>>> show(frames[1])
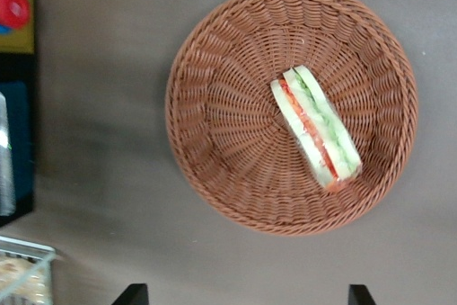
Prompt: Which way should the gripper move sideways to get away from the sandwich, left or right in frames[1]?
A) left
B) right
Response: A

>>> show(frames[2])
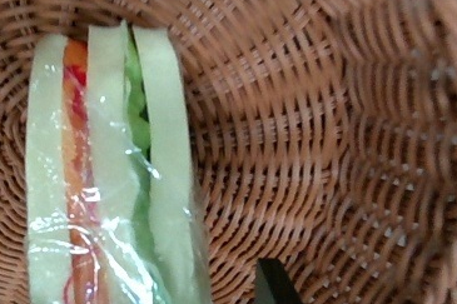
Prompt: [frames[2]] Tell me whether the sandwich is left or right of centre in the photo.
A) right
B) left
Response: B

